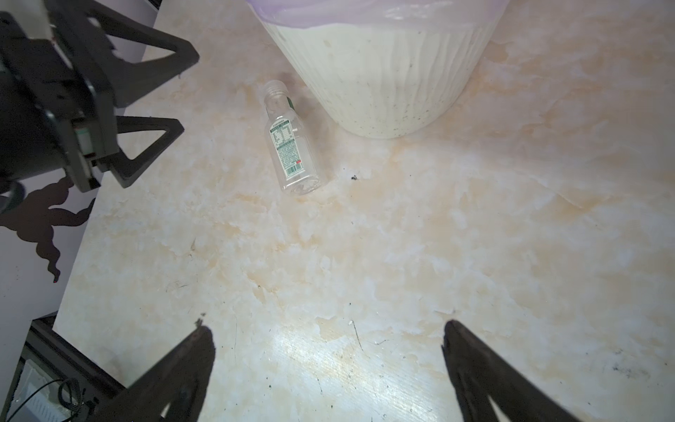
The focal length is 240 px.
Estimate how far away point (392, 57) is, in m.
0.170
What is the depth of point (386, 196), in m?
0.318
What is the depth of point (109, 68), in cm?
13.3
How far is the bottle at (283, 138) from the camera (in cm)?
32.2
